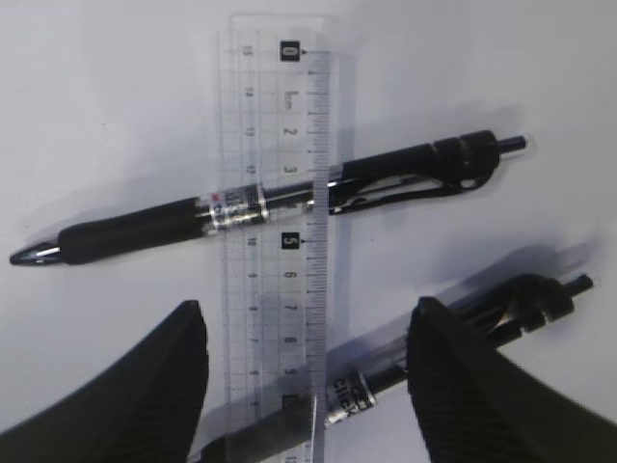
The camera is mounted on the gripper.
[request] Find out if pixel <140, 181> is farther than 30 centimeters from the camera
(A) Yes
(B) No
[reply] B
[request] How far is pixel <399, 403> from where the picture was taken?
(A) 15.6 centimeters
(B) 8.9 centimeters
[reply] A
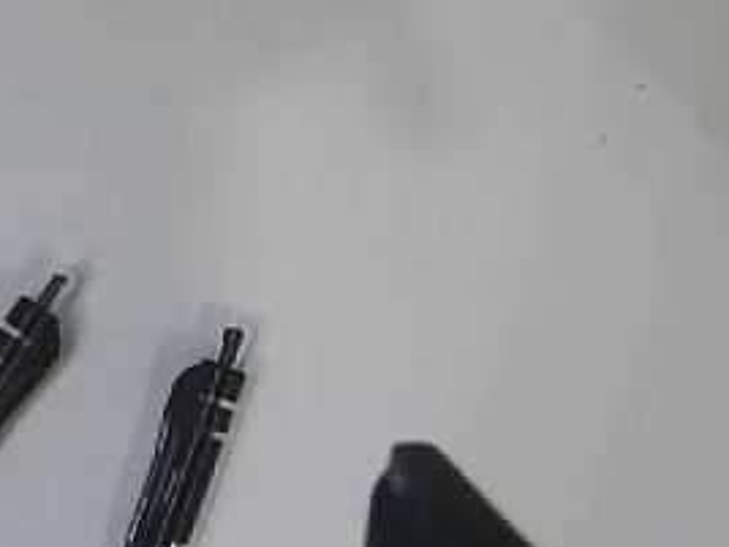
[request] Find out if pixel <335, 483> is farther than 20 centimeters from the camera
(A) Yes
(B) No
[reply] A
[request] How far is pixel <651, 34> from where the picture was taken?
(A) 34.2 centimeters
(B) 12.7 centimeters
(C) 20.8 centimeters
[reply] A
